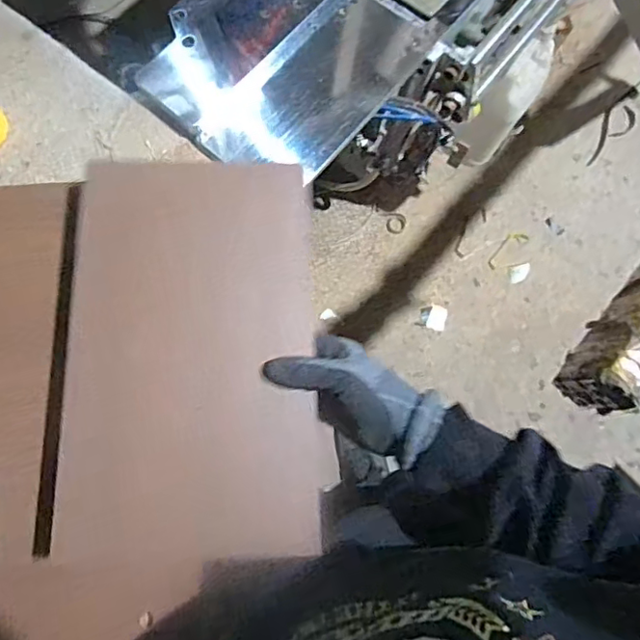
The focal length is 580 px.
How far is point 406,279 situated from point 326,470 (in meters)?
1.164

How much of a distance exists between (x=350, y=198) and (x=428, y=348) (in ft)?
1.506

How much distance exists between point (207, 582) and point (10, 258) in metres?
0.364

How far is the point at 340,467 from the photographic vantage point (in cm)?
53.2

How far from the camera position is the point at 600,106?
1735mm

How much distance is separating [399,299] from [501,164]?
1.607ft

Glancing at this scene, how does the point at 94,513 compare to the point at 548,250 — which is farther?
the point at 548,250

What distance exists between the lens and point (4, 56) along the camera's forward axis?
0.634 m

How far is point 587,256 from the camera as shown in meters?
1.676

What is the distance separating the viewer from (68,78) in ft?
2.039

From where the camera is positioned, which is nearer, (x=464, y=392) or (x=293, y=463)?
(x=293, y=463)

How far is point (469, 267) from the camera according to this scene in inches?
64.43

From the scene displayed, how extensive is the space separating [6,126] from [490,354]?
4.291 feet

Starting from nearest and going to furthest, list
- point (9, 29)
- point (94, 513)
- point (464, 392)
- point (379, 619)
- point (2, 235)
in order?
point (379, 619), point (94, 513), point (2, 235), point (9, 29), point (464, 392)

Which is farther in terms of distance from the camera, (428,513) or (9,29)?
(9,29)

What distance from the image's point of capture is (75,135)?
2.029ft

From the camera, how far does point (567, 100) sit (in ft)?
5.652

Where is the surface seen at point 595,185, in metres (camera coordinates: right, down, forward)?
(0.793, -0.405, 1.722)

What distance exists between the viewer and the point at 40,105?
2.036 ft

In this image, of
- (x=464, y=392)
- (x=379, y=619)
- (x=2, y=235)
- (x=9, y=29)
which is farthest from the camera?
(x=464, y=392)

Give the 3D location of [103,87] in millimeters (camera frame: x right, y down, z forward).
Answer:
(-254, -273, 621)

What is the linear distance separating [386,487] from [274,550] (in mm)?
113

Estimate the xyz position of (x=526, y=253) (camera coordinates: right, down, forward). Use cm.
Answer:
(56.7, -19.8, 166.1)
